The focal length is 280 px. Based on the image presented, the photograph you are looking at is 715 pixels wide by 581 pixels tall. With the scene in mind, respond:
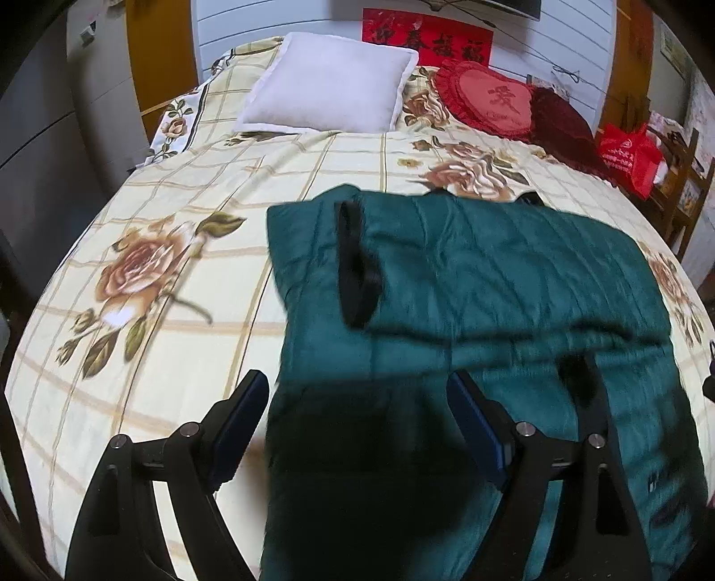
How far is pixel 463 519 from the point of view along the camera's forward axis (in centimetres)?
10.6

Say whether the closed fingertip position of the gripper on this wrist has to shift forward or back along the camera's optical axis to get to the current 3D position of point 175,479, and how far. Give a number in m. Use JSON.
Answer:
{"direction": "back", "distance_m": 0.084}

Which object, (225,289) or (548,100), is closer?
(225,289)

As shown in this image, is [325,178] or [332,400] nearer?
[332,400]

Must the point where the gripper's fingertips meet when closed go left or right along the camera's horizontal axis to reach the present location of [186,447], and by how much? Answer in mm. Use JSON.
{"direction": "left", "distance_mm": 49}

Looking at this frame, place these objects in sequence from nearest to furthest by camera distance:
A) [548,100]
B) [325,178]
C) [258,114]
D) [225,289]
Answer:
1. [225,289]
2. [325,178]
3. [258,114]
4. [548,100]

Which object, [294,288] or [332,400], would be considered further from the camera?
[294,288]

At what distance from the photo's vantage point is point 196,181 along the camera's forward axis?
397mm

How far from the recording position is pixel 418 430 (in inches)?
5.44

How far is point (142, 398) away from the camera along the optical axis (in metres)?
0.168

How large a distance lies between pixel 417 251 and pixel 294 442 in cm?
13.6

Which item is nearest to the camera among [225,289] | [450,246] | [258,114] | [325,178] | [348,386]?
[348,386]

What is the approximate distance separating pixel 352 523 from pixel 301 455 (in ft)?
0.158

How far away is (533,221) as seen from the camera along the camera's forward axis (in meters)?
0.206

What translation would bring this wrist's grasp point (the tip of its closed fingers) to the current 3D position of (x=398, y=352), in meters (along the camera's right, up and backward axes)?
(0.024, 0.004, -0.025)

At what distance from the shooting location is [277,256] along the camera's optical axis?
20.8 centimetres

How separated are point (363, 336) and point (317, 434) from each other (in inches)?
2.48

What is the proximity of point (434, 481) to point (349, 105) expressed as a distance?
0.686 metres

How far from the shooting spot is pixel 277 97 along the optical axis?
0.501 meters

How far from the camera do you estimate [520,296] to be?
14.9cm

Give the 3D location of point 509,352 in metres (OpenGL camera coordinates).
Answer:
(0.098, -0.034, -0.156)

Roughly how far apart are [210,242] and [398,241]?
23.6 centimetres

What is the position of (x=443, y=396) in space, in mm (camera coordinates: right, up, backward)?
(50, -56, -148)

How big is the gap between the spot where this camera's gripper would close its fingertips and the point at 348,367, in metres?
0.028

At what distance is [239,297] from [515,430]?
0.237 m

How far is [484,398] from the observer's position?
3.38 inches

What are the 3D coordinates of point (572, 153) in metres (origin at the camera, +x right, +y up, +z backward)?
(0.814, 0.554, -0.687)
